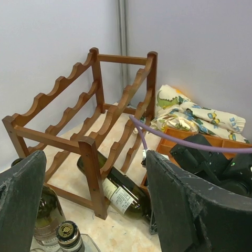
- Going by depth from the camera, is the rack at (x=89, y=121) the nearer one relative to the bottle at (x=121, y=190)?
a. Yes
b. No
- b
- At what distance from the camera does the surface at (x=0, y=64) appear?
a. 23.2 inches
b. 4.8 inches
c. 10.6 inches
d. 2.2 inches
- a
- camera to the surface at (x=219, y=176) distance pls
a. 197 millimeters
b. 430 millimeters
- b
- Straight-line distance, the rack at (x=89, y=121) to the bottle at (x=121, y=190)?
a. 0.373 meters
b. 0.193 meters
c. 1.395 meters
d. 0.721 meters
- a
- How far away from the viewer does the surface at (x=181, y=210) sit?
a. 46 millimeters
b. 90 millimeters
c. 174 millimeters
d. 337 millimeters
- b
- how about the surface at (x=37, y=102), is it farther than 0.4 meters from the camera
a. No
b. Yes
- b
